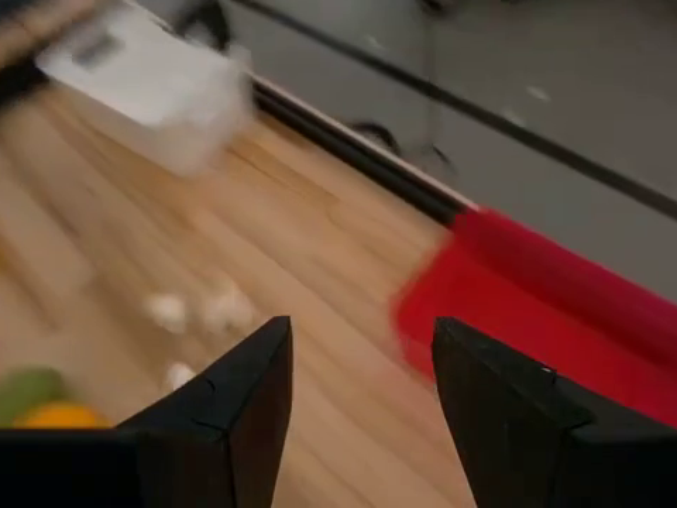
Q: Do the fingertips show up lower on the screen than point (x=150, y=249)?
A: yes
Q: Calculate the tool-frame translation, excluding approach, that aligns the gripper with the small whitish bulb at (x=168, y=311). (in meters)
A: left 0.140 m / down 0.119 m
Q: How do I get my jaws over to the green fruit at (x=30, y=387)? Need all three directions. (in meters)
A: left 0.231 m / down 0.154 m / forward 0.187 m
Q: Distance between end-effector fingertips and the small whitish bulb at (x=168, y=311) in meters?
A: roughly 0.304 m
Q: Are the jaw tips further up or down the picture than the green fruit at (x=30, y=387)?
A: up
